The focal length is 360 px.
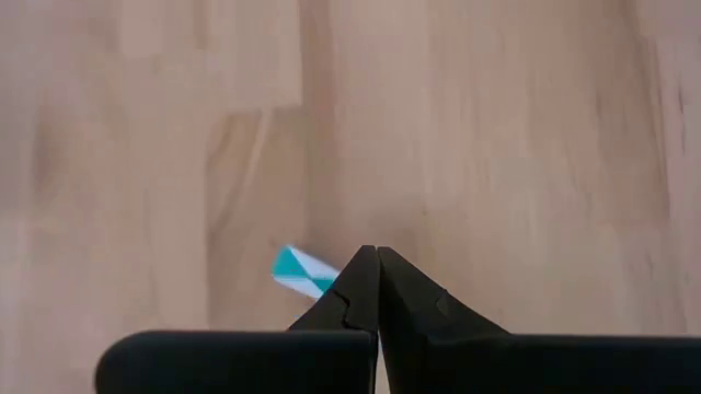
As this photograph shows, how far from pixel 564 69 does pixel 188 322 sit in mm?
190

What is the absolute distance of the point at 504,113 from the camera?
0.146 metres

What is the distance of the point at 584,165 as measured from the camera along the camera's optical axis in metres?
0.139

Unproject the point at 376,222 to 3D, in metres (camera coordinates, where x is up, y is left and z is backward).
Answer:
(-0.010, -0.011, -0.149)

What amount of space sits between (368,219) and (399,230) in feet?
0.044

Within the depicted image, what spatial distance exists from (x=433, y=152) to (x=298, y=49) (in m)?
0.077

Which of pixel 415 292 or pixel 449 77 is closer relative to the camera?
pixel 415 292

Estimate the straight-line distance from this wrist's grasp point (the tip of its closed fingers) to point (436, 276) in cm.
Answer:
4.3

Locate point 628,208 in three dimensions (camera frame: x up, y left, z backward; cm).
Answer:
(-0.3, -10.6, -13.4)

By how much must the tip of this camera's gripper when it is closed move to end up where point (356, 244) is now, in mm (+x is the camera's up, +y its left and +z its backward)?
(0, 7, -40)

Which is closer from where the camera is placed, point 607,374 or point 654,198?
point 607,374

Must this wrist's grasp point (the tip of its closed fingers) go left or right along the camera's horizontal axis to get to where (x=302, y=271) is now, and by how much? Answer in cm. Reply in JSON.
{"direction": "left", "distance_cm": 2.8}

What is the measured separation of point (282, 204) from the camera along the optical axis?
0.156 m

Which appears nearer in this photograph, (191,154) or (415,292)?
(415,292)

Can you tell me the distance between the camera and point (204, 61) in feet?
0.561

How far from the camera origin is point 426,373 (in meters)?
0.061

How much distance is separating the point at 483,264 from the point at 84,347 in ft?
0.590

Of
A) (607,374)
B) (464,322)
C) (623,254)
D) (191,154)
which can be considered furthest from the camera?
(191,154)

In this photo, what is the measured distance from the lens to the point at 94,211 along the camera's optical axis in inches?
6.72

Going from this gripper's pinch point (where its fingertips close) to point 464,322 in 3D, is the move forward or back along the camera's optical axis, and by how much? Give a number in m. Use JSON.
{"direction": "back", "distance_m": 0.046}

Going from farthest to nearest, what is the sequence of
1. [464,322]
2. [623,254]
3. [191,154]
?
[191,154] → [623,254] → [464,322]

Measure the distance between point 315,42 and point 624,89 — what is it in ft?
0.422

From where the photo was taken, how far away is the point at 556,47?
146mm

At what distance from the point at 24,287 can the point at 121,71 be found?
0.376 feet

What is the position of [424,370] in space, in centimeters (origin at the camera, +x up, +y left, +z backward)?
(-3.0, -1.3, -6.2)

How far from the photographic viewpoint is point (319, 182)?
15.5 cm

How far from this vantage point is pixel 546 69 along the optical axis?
145mm
